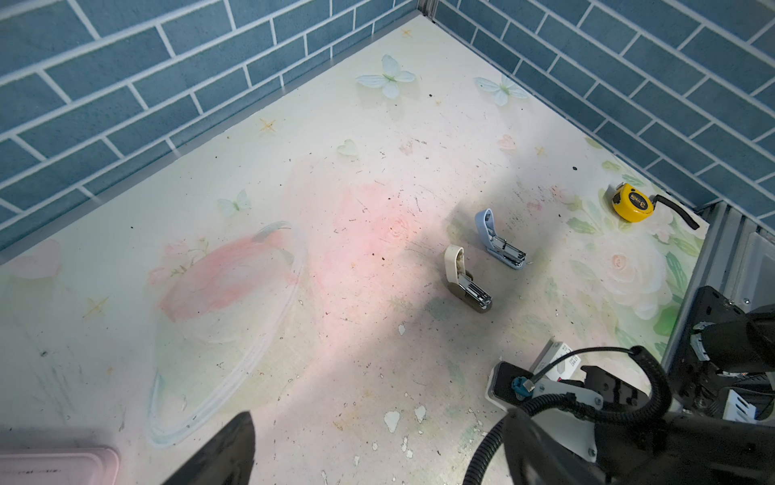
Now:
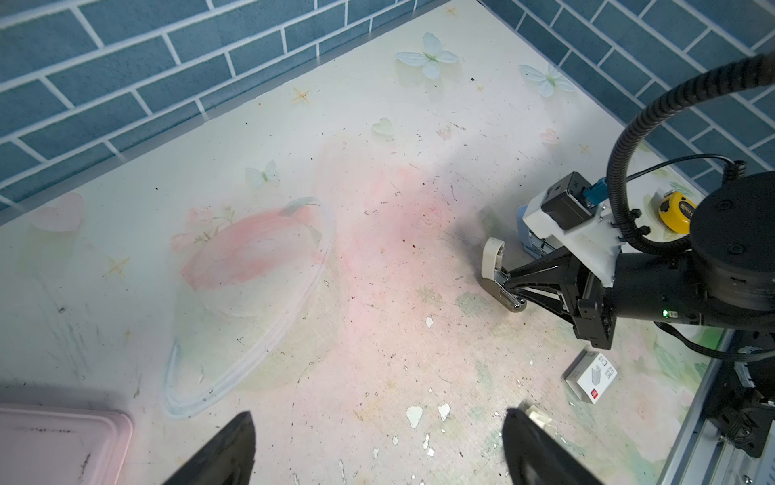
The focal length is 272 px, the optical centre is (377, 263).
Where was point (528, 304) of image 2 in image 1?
[494, 303]
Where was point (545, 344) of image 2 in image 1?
[513, 339]
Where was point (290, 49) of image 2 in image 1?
[254, 83]
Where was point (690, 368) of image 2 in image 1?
[650, 348]
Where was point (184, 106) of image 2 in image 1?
[155, 146]
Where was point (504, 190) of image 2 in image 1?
[466, 197]
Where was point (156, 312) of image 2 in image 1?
[137, 347]
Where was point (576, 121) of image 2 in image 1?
[530, 125]
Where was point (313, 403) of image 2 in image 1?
[293, 419]
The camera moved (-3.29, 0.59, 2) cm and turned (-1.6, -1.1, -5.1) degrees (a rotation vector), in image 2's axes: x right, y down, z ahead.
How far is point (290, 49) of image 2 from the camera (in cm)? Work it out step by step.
Match in image 1: (254, 83)
Lens distortion: small, but non-square pixels can throw off triangulation
Depth by eye: about 43.7 cm
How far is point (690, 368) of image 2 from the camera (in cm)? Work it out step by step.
Match in image 1: (650, 348)
Lens distortion: small, but non-square pixels can throw off triangulation
Depth by eye: about 37.3 cm
